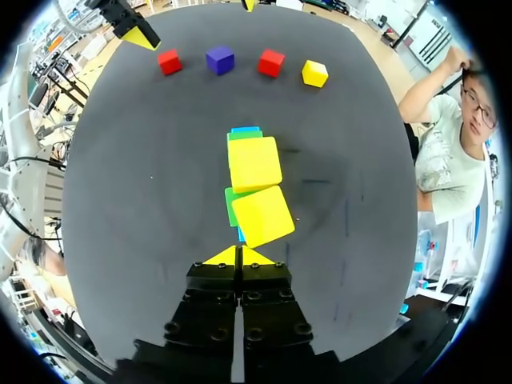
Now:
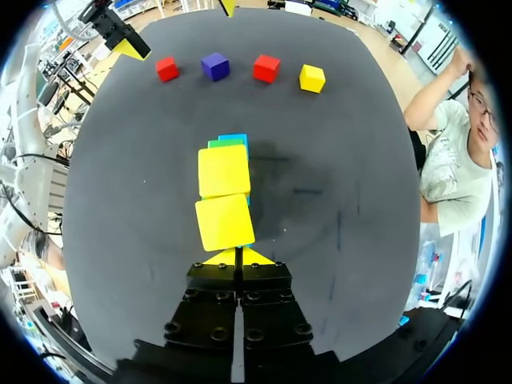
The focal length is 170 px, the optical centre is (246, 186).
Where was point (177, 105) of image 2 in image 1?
[182, 98]
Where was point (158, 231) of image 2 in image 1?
[170, 228]
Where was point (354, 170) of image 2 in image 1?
[357, 160]
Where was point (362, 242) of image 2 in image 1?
[367, 228]
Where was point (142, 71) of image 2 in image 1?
[141, 66]
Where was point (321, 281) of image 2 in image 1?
[332, 267]
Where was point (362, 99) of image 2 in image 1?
[361, 94]
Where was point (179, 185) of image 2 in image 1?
[190, 179]
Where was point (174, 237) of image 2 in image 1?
[187, 232]
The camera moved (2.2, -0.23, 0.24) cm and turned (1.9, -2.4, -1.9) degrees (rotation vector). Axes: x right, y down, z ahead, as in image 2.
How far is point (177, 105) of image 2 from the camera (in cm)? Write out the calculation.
Same point in image 1: (182, 98)
Lens distortion: too large to triangulate
Depth by eye: about 20.8 cm
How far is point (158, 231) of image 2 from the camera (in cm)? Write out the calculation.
Same point in image 1: (170, 228)
Lens distortion: too large to triangulate
Depth by eye: about 17.7 cm
